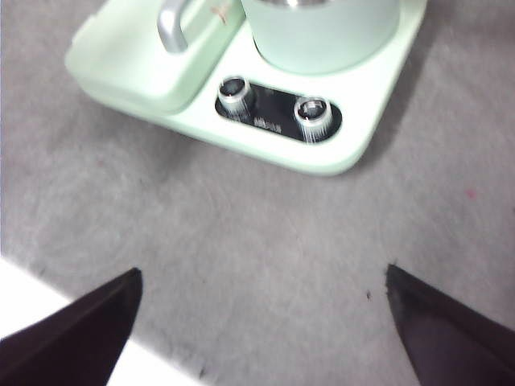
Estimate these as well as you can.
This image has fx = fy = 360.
### The pot near (322, 36), left or right of the fingertips, and how much? (Unit: cm)
Right by 5.0 centimetres.

### Which direction along the image's vertical axis must the gripper shift to point at the pot near (322, 36)?
Up.

